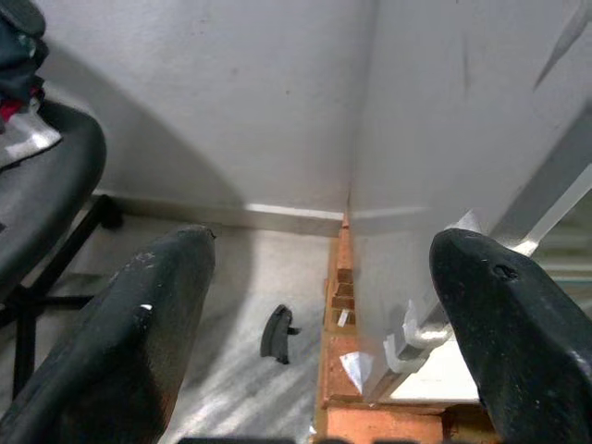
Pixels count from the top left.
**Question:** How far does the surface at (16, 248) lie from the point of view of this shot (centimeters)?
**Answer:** 44.3

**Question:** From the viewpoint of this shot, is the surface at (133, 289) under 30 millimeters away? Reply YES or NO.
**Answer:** NO

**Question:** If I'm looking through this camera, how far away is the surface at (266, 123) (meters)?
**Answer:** 0.703

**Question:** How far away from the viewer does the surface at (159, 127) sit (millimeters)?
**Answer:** 743

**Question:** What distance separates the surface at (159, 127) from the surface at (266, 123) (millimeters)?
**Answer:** 219

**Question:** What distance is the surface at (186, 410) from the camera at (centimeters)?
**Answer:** 74.1

